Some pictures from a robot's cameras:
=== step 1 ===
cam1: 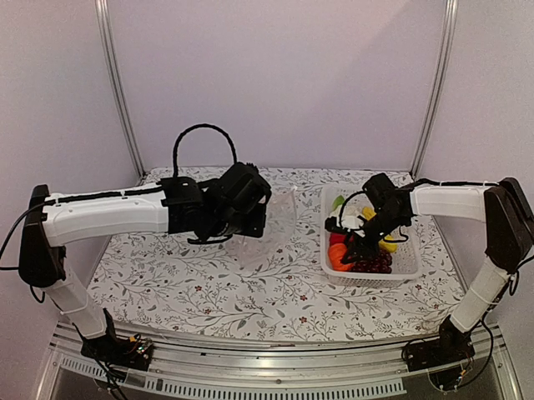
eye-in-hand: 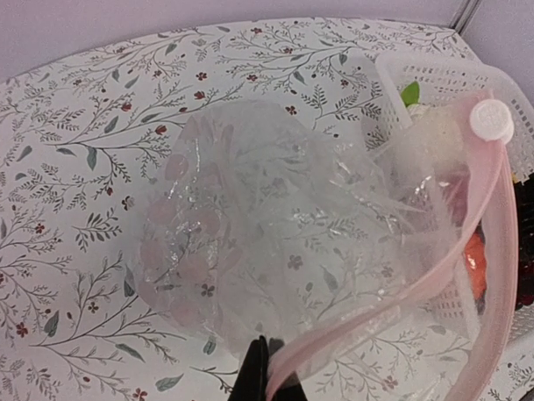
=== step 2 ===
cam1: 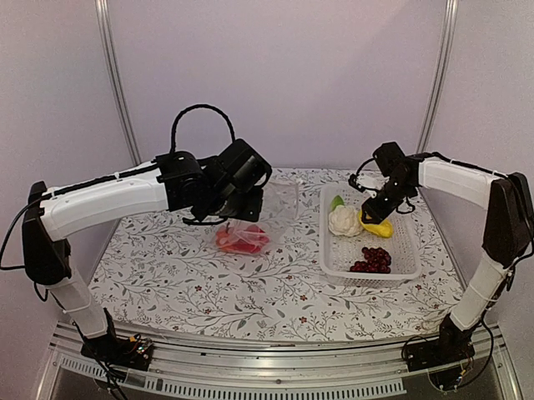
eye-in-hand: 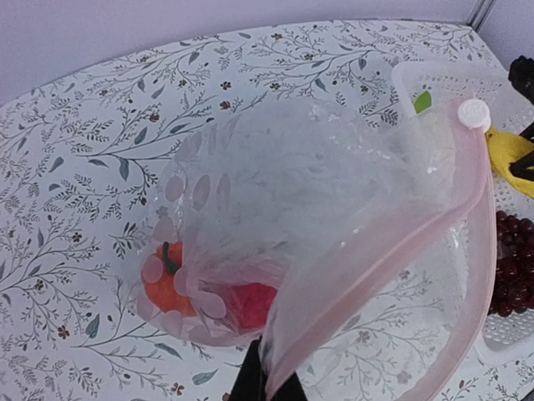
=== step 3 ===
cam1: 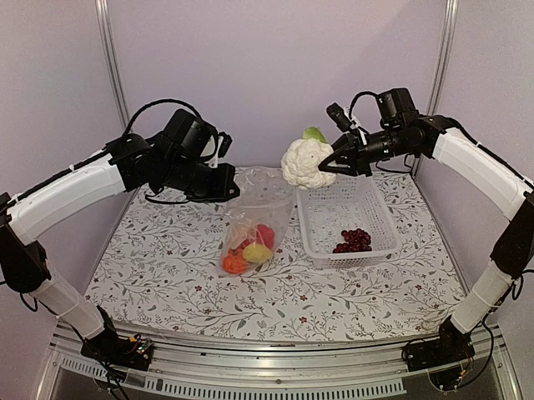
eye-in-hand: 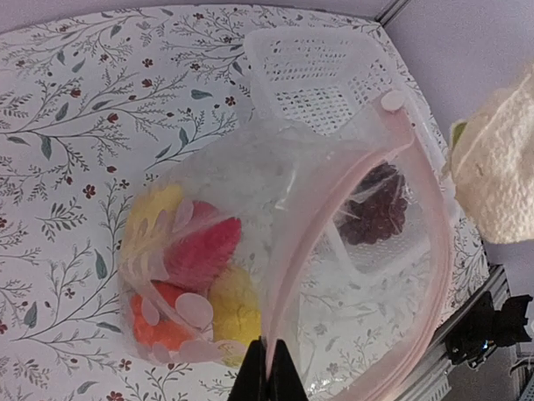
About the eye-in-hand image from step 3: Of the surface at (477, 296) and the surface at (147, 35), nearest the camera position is the surface at (147, 35).
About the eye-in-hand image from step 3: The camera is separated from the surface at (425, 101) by 0.63m.
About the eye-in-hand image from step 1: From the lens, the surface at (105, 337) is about 0.25m away.
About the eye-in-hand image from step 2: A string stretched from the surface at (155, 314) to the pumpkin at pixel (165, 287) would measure 0.04m.
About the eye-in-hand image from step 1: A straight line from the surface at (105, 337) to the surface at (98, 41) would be 0.48m long.
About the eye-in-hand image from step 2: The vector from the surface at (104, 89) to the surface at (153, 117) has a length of 0.13m.
